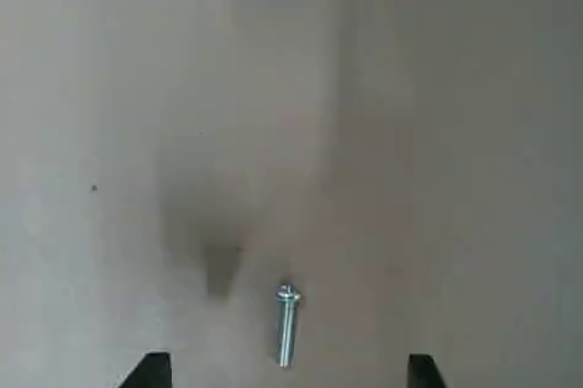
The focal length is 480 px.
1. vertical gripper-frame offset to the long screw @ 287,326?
0.1 inches up
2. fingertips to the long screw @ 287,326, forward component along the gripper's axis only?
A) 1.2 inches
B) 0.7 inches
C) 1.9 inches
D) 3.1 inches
A
